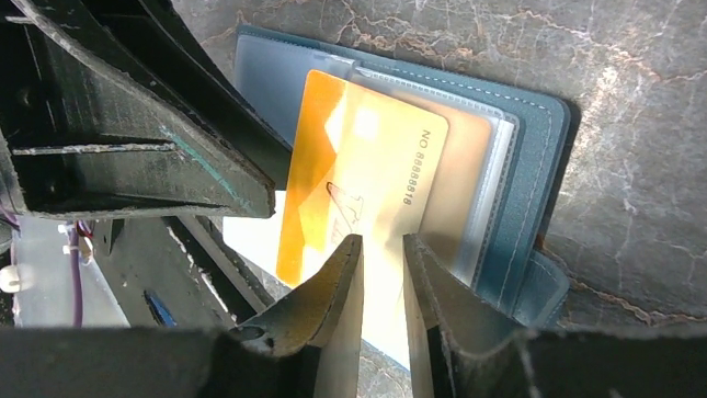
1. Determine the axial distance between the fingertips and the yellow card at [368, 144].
around 2.7 centimetres
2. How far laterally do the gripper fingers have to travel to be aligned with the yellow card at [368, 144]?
0.5 centimetres to the left
